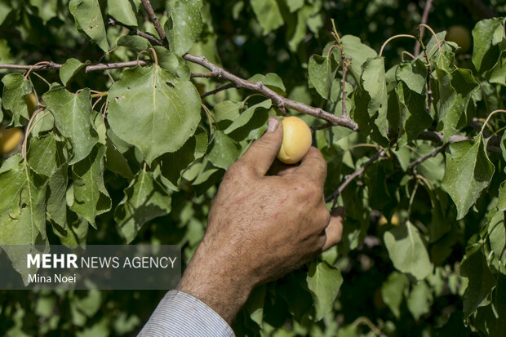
(1) Depth to the yellow apricot located at (294, 140), please. Round it. Answer in a sentence.
Solution: I'd estimate 0.75 metres.
(2) Could you tell me the width of the green leaf located at (153, 110)? Round it. Tell me briefly.
Solution: 0.08 metres or so.
(3) Guess the length of the yellow apricot located at (294, 140). Round it. Tell me briefly.
Solution: Somewhere around 0.05 metres.
(4) What's the range from the camera to the green leaf located at (153, 110)? Round it. Tell me briefly.
Solution: Close to 0.62 metres.
(5) Need depth of the thin twig located at (272, 95) from the camera. Round it. Tell me briefly.
Solution: Estimated at 0.74 metres.
